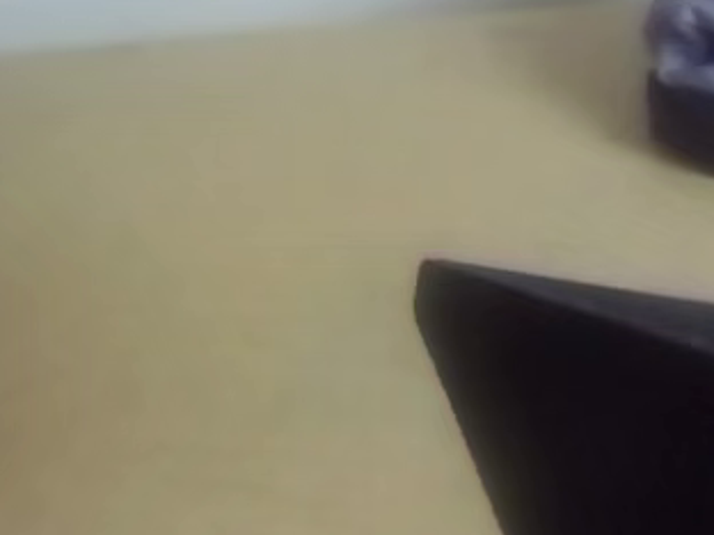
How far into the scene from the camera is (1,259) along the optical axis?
1.216ft

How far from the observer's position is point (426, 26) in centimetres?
54.3

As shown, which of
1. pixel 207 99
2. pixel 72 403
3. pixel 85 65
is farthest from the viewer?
pixel 85 65

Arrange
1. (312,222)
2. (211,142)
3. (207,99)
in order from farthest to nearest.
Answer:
(207,99)
(211,142)
(312,222)

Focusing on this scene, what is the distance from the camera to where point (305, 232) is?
0.363m

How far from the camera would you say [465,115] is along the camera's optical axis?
0.427 meters

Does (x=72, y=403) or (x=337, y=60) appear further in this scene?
(x=337, y=60)

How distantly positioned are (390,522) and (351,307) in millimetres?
105

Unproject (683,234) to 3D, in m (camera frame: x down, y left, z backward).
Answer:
(-0.007, -0.139, -0.316)

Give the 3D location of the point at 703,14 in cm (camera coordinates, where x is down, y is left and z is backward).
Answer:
(-10.3, -16.3, -32.1)

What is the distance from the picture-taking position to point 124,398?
287mm

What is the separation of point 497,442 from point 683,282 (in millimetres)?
228

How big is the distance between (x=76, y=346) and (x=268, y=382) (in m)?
0.088

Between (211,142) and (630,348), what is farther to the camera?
(211,142)

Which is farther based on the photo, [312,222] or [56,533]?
[312,222]

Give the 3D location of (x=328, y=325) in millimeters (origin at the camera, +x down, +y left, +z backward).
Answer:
(23, 11, -308)

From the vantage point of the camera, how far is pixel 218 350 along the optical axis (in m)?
0.303

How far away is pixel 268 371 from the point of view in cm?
29.2

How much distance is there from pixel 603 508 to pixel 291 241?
0.290 meters

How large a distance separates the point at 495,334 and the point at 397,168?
0.306m

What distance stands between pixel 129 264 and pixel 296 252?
7.9 centimetres

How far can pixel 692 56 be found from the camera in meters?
0.335

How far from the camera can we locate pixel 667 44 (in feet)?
1.130
